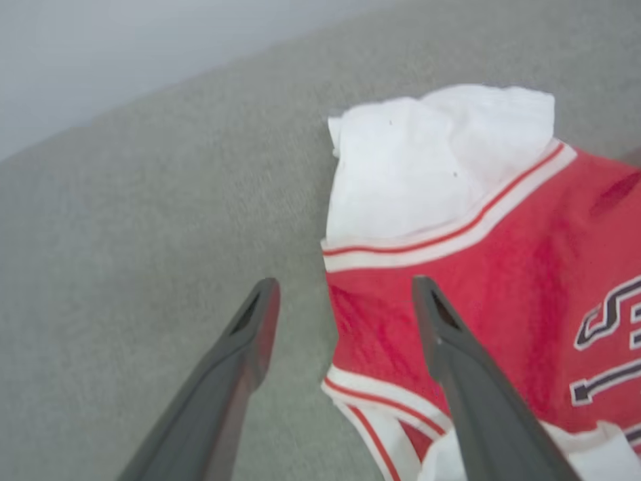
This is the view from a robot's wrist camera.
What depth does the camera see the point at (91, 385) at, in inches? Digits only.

8.8

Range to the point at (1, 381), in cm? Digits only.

23.7

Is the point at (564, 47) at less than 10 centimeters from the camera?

no

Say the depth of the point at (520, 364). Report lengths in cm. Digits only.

18.9

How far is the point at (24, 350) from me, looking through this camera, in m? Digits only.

0.238

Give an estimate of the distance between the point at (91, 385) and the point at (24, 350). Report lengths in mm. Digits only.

62

